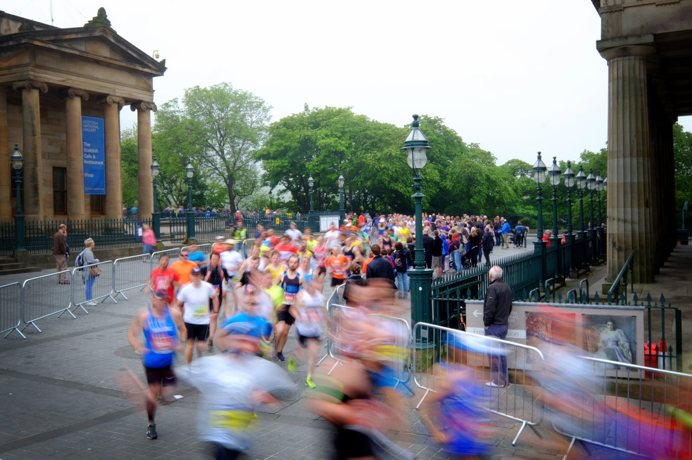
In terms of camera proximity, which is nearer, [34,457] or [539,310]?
[34,457]

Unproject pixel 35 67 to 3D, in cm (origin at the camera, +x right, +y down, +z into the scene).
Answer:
(-1571, -825, 2897)

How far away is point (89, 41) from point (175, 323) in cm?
2923

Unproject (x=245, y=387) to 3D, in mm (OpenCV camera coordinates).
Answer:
(-891, 1406, 5098)

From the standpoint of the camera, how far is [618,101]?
1722 centimetres

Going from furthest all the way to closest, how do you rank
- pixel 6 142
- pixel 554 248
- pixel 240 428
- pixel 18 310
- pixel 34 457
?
pixel 6 142, pixel 554 248, pixel 18 310, pixel 34 457, pixel 240 428

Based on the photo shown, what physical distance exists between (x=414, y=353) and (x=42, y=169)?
3166 centimetres

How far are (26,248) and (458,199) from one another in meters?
48.4

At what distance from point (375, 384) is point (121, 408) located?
4.56 meters

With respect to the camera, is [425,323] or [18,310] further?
[18,310]

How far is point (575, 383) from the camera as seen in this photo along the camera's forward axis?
579 cm

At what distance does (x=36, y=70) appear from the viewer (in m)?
29.0

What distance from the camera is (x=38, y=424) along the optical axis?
748cm

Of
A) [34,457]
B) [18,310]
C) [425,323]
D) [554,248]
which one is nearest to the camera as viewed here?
[34,457]

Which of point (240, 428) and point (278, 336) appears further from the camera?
point (278, 336)

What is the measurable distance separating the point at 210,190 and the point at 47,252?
48820mm

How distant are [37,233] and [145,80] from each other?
12.4m

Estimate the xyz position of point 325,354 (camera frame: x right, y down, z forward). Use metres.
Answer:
(-0.39, 2.35, 10.77)

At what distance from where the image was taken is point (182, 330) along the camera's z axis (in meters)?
8.79

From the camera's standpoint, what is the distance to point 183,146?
207 feet

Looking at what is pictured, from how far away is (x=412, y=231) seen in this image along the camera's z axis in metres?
34.1

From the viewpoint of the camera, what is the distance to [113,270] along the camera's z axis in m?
17.2

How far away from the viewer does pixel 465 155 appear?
221ft
